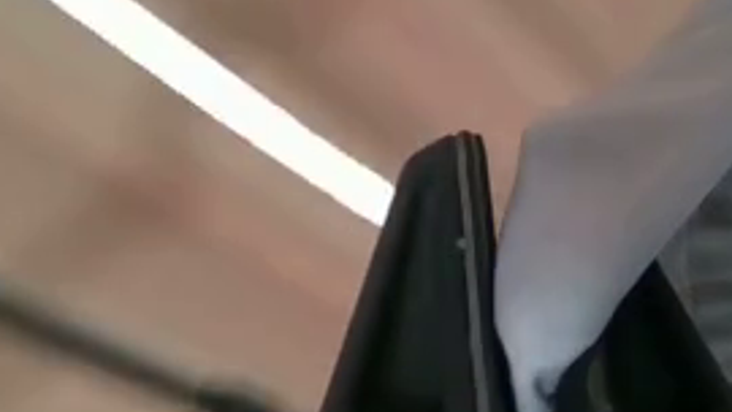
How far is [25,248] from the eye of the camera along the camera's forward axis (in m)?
0.663

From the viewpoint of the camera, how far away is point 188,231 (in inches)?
27.44

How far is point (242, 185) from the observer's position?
0.692 metres

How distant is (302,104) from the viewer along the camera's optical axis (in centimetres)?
66.9

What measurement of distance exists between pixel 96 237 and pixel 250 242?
11.9cm

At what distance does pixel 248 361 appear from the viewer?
0.776 metres

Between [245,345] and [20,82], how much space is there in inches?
11.54

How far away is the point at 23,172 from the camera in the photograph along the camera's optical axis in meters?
0.629

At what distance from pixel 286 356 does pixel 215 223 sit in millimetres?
158

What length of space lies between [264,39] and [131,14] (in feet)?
0.301

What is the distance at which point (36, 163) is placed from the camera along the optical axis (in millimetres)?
626

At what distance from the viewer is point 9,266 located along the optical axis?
667mm

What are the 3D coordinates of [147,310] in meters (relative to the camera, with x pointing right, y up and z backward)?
(-0.174, -0.084, -0.721)

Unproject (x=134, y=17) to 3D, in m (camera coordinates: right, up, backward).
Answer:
(-0.152, 0.124, -0.590)

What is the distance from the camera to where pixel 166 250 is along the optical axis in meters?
0.706

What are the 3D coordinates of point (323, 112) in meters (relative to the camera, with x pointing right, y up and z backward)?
(-0.032, 0.073, -0.684)
